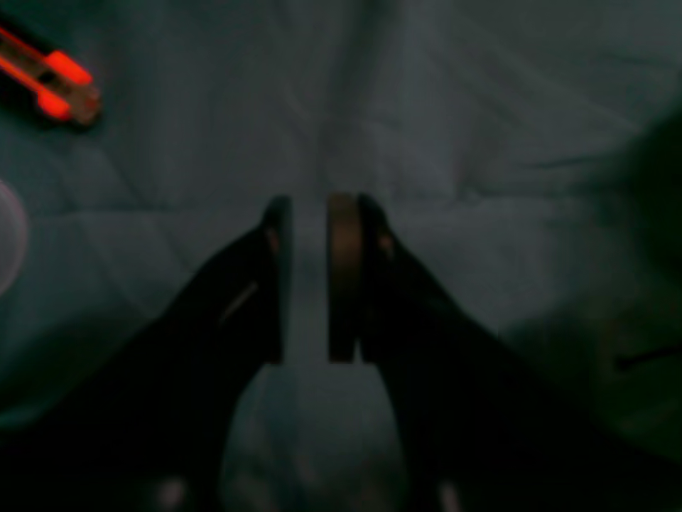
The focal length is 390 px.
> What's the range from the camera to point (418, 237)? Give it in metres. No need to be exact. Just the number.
0.19
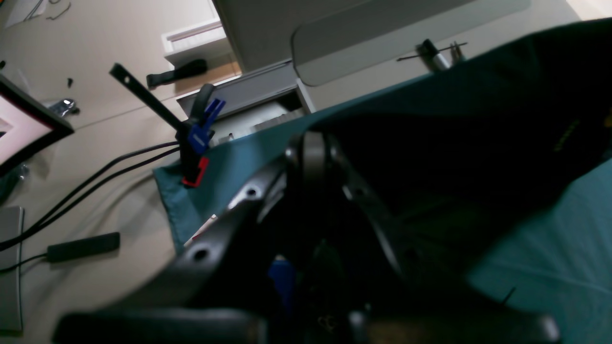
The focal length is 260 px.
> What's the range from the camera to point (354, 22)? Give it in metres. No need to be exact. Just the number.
0.48
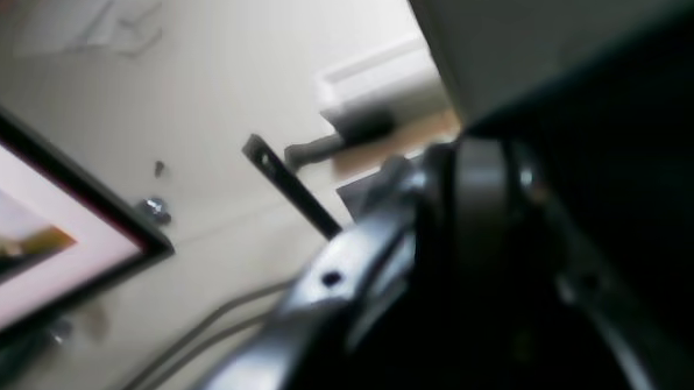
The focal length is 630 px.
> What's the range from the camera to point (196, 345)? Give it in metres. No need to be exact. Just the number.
0.63
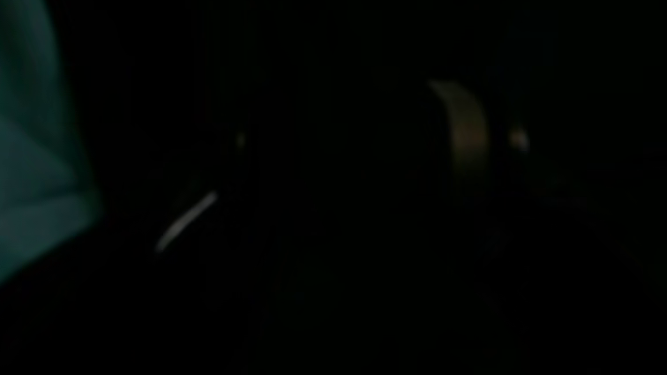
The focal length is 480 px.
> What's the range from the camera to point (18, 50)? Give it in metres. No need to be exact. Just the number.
0.16
